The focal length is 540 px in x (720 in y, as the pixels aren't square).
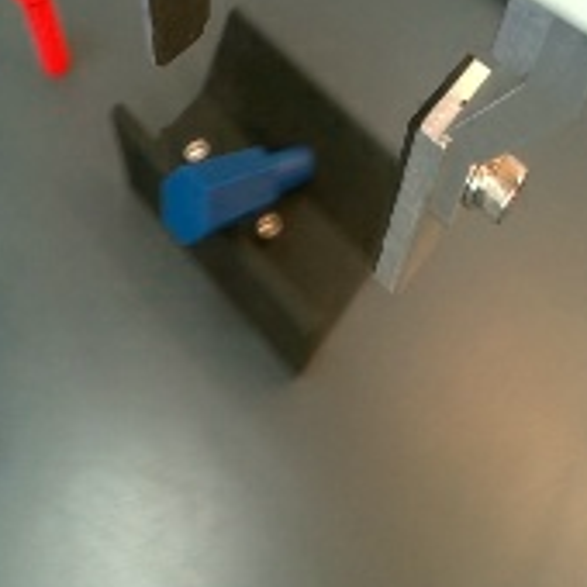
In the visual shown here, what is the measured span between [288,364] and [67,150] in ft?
0.495

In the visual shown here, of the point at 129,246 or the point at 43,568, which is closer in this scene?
the point at 43,568

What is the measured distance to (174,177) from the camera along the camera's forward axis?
0.638ft

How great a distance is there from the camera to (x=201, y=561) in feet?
0.767

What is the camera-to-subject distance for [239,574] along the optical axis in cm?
23.4

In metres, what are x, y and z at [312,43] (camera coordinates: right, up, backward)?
(0.012, 0.114, -0.325)

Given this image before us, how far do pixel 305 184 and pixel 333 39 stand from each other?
0.089 m

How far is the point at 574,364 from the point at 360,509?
0.121 m

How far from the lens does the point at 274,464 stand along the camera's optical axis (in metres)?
0.249

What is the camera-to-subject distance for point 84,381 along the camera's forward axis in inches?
9.84

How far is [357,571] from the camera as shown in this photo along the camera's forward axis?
24.0cm

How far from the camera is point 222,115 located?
294 mm

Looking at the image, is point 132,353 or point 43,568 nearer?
point 43,568

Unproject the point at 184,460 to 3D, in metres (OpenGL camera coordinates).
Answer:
(-0.049, -0.057, -0.245)

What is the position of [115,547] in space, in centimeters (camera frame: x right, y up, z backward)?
(-7.6, -8.2, -23.1)

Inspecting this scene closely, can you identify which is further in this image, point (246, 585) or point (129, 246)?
point (129, 246)

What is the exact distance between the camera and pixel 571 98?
0.304 feet

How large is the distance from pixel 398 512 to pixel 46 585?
0.501ft

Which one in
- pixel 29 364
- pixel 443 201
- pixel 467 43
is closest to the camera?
pixel 443 201

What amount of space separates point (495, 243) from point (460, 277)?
1.03 inches

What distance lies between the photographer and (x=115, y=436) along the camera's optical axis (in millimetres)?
244

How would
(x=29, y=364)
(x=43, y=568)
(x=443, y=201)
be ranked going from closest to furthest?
(x=443, y=201), (x=43, y=568), (x=29, y=364)
